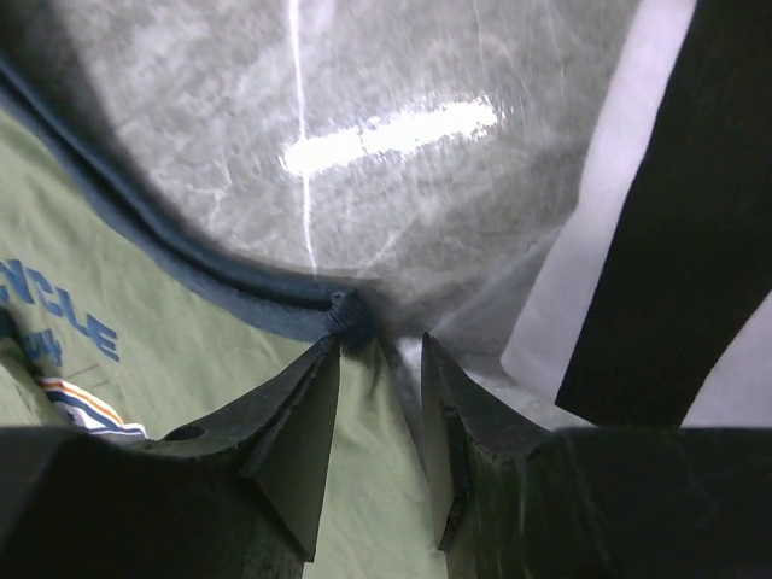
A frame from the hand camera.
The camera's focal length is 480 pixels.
Should the TCP slide left or right to align with the green cloth at (109,325)?
left
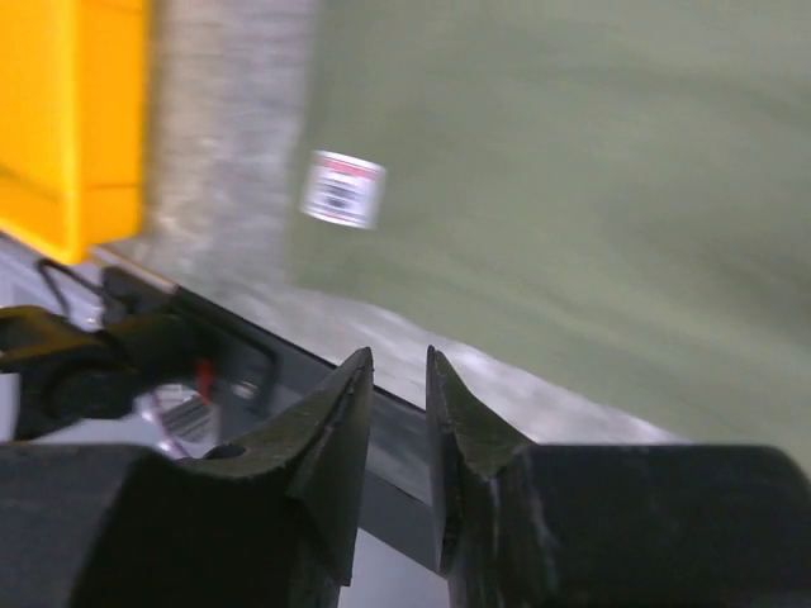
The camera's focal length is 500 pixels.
Should the TCP slide left or right to align with the white label at (345,190)?
left
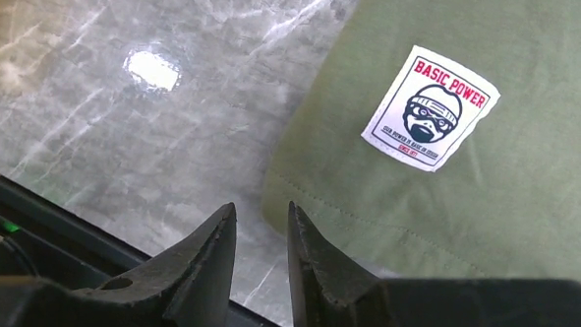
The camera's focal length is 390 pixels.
Should the TCP slide left or right to align with the green cloth at (490,1)?
right
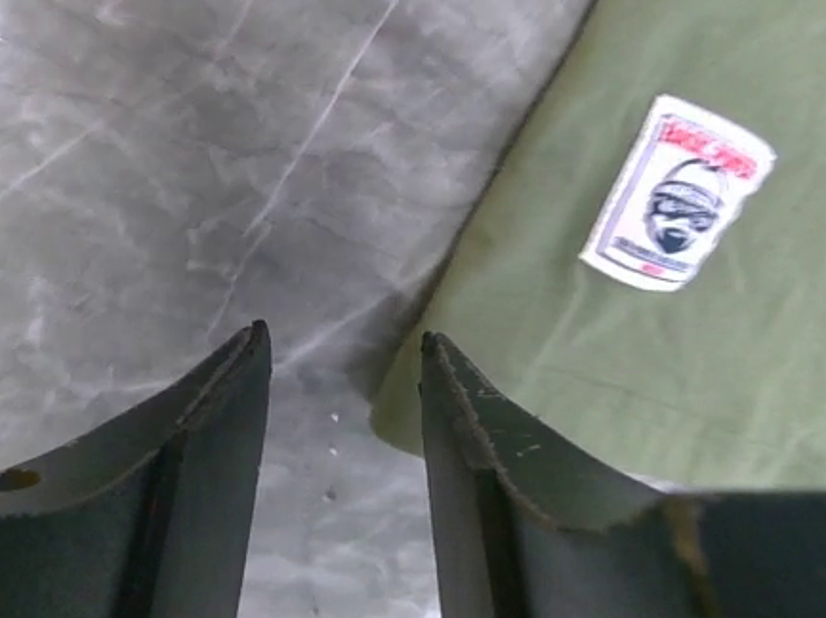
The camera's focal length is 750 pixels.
Should the TCP slide left or right to align with the white label at (695,164)?
right
